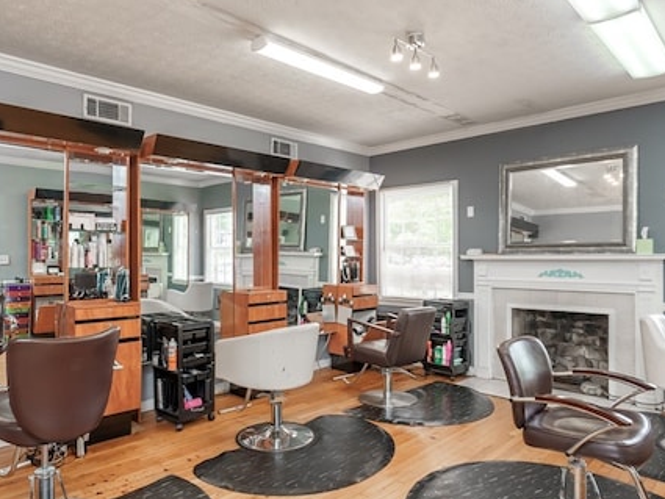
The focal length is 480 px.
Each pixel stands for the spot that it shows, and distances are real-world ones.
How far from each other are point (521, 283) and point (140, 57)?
13.4 ft

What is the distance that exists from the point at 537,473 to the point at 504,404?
1.40 meters

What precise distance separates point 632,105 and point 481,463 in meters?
3.42

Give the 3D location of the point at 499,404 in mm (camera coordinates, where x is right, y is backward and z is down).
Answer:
(1486, -4331, 1386)

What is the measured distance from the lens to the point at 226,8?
271cm

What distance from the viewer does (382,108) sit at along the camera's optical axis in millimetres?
4660

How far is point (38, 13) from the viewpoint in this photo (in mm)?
2681

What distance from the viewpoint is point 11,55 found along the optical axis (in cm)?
321

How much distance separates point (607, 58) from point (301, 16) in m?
2.28

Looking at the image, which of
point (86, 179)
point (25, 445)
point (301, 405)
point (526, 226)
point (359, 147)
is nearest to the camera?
point (25, 445)

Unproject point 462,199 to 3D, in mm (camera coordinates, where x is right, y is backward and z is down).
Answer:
(1463, -5511, -567)

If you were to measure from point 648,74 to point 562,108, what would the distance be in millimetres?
1117

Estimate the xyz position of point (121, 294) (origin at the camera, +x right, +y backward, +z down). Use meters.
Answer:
(-1.63, -3.59, 0.35)

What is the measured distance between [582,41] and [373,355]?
8.98ft

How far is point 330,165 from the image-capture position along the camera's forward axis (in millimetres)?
5848

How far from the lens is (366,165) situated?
20.9 ft

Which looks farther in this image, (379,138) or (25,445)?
(379,138)

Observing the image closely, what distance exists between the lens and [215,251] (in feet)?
14.4

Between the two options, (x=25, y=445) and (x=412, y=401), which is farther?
(x=412, y=401)

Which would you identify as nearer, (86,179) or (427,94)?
(86,179)

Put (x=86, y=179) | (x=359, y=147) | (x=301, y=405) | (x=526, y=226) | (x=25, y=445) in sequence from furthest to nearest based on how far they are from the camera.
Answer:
(x=359, y=147) → (x=526, y=226) → (x=301, y=405) → (x=86, y=179) → (x=25, y=445)

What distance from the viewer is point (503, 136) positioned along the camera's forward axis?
524cm

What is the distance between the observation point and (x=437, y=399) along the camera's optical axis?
4.42m
